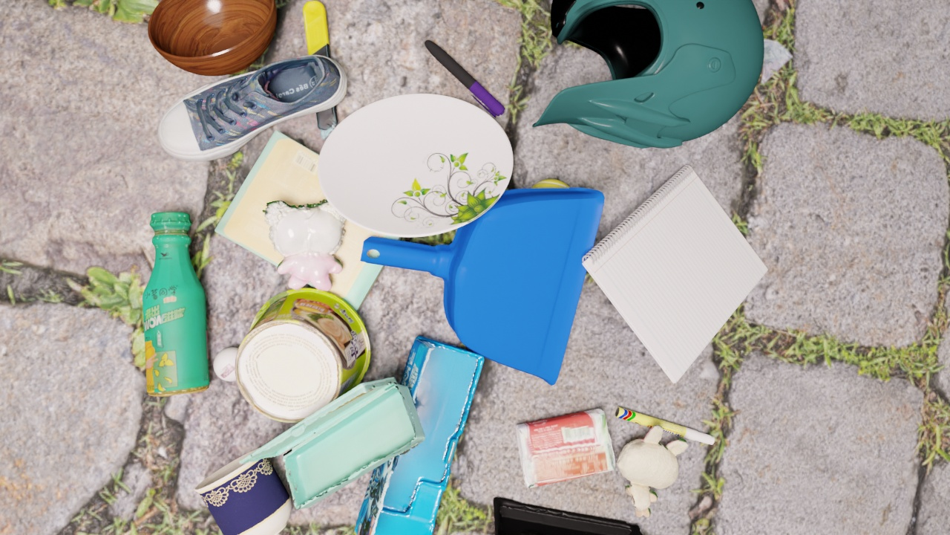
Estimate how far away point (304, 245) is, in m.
0.76
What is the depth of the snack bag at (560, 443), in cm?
84.8
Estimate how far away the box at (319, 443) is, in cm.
72.6
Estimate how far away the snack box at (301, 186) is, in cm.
82.5
